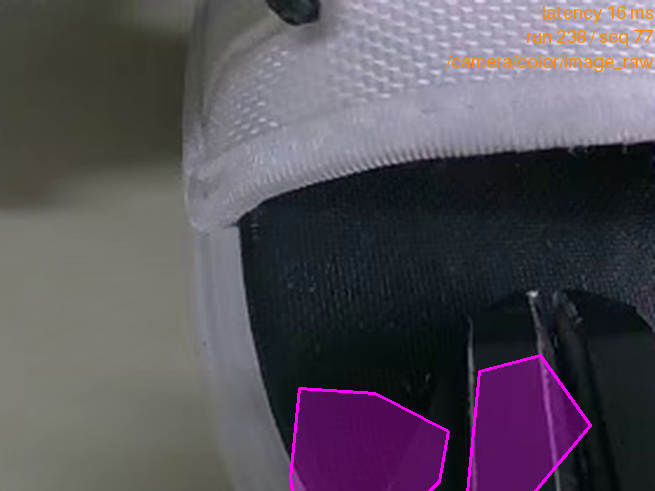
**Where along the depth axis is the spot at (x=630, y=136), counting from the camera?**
8.8 cm.

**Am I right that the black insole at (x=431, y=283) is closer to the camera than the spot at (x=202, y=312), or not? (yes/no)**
Yes.

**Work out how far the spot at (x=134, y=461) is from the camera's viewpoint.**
11.6 cm.

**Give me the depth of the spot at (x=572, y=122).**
8.7 cm.

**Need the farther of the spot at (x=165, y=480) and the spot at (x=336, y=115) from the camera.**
The spot at (x=165, y=480).

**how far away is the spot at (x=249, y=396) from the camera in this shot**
10.7 cm.

